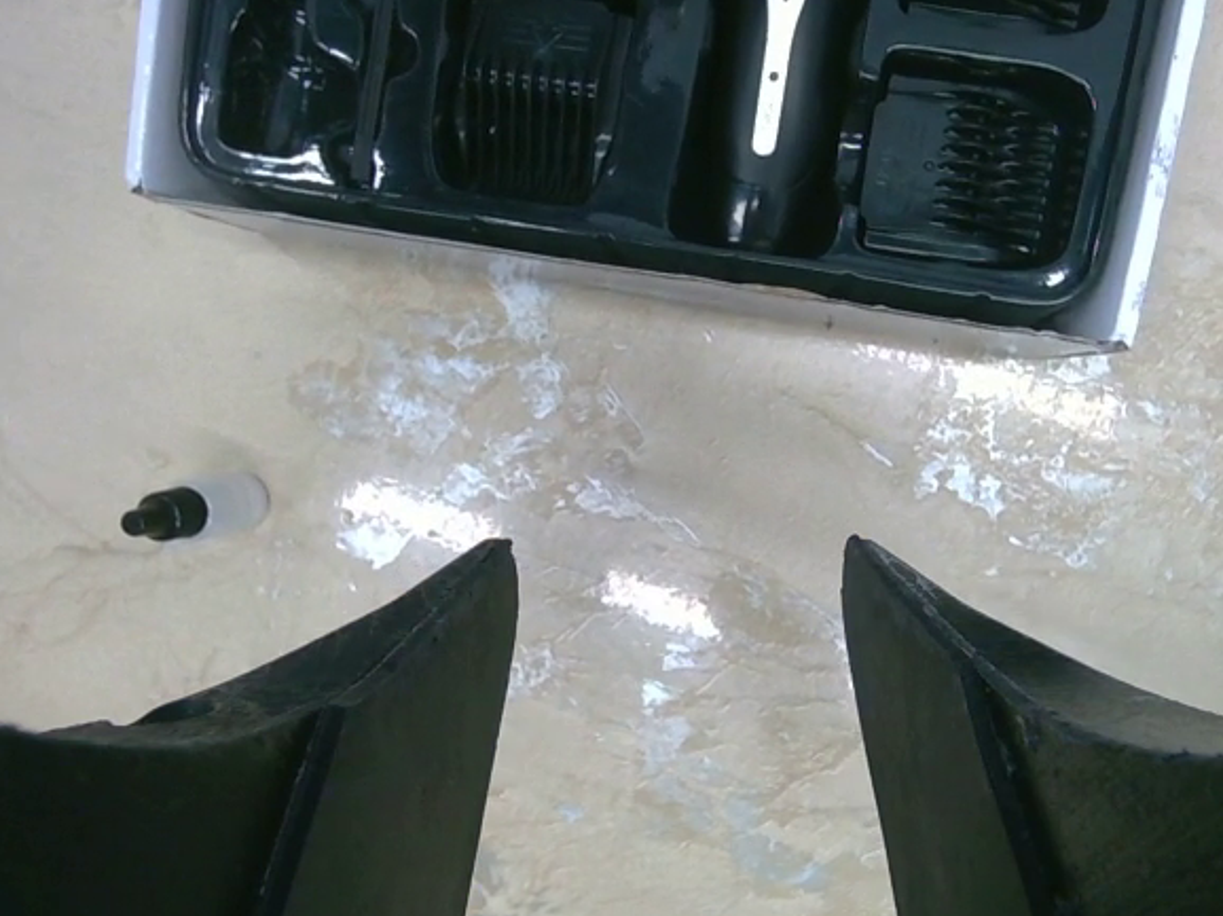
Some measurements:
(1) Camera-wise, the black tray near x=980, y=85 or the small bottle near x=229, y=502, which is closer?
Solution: Of the black tray near x=980, y=85 and the small bottle near x=229, y=502, the shallower in depth is the black tray.
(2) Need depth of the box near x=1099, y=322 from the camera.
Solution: In this image, the depth of the box near x=1099, y=322 is roughly 21.1 cm.
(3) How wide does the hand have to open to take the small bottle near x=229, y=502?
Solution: The breadth of the small bottle near x=229, y=502 is about 1.8 cm.
